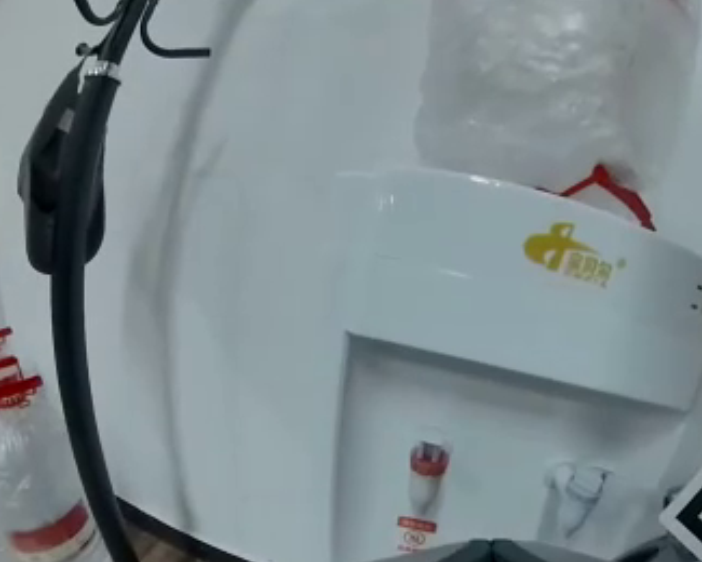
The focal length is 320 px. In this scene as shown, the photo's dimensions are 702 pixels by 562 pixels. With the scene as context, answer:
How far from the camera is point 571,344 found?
6.59 inches

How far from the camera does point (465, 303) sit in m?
0.19

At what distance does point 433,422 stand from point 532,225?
0.500 ft

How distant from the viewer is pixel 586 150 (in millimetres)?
216

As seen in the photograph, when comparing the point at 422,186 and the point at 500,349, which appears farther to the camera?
the point at 422,186

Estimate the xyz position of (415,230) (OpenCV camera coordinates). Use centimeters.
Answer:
(3.8, -3.2, 20.6)

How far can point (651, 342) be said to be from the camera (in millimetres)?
148

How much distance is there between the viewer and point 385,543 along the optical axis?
0.24m

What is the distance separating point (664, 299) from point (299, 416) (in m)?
0.55

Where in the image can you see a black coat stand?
(70,308)

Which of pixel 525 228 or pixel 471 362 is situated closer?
pixel 525 228

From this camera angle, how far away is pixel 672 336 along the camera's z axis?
142 millimetres

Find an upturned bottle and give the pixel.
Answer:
(551, 27)

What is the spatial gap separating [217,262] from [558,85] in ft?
1.87

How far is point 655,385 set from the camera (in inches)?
5.69

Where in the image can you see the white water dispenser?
(530, 372)

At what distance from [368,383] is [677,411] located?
24.5cm

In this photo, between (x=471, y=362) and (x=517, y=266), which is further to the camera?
(x=471, y=362)

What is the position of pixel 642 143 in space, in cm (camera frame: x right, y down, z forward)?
(41.1, -25.4, 38.2)

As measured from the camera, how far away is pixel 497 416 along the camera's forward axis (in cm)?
20.2
